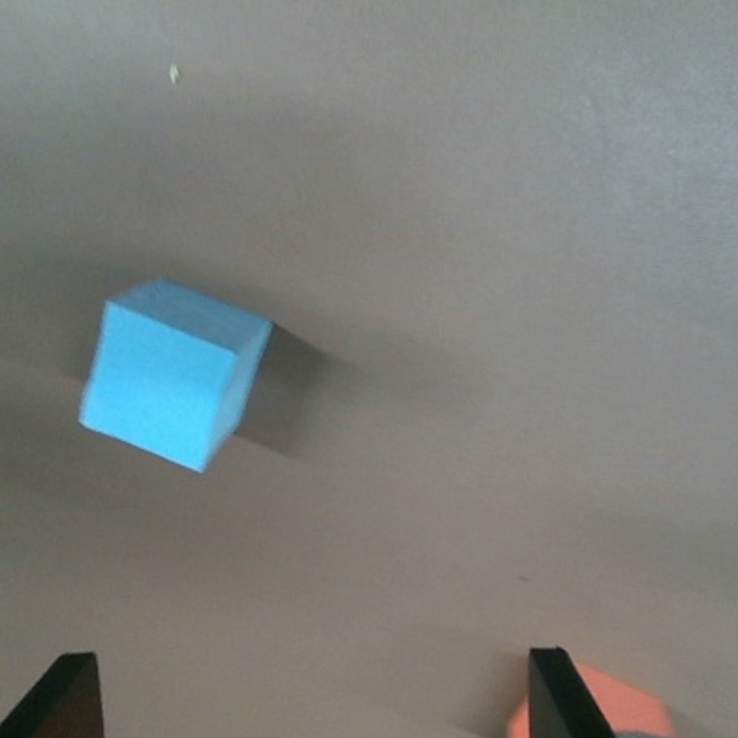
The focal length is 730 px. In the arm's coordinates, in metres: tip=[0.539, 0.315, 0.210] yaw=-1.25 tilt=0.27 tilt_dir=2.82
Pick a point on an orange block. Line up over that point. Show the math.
Orange block: pixel (631, 710)
Where the gripper would land: (405, 383)
Offset right in the image ≈ 0.126 m
Offset up in the image ≈ -0.177 m
Image right, in the arm's axes = (cos(yaw), sin(yaw)) = (cos(-1.25), sin(-1.25)) = (0.315, -0.949)
Image up, in the arm's axes = (-sin(yaw), cos(yaw)) = (0.949, 0.315)
Move = offset right × image right + offset up × image up = 0.126 × (0.315, -0.949) + (-0.177) × (0.949, 0.315) = (-0.128, -0.175) m
Target = tip + move = (0.539, 0.315) + (-0.128, -0.175) = (0.411, 0.140) m
Length of the move = √((-0.128)² + (-0.175)²) = 0.217 m
Lined up already (within 0.02 m)? 0.217 ≥ 0.02, so no
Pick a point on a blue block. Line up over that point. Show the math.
Blue block: pixel (181, 350)
Where the gripper would land: (405, 383)
Offset right in the image ≈ -0.089 m
Offset up in the image ≈ 0.032 m
Image right, in the arm's axes = (cos(yaw), sin(yaw)) = (cos(-1.25), sin(-1.25)) = (0.315, -0.949)
Image up, in the arm's axes = (-sin(yaw), cos(yaw)) = (0.949, 0.315)
Move = offset right × image right + offset up × image up = -0.089 × (0.315, -0.949) + 0.032 × (0.949, 0.315) = (0.002, 0.095) m
Target = tip + move = (0.539, 0.315) + (0.002, 0.095) = (0.541, 0.410) m
Length of the move = √(0.002² + 0.095²) = 0.095 m
Lined up already (within 0.02 m)? 0.095 ≥ 0.02, so no
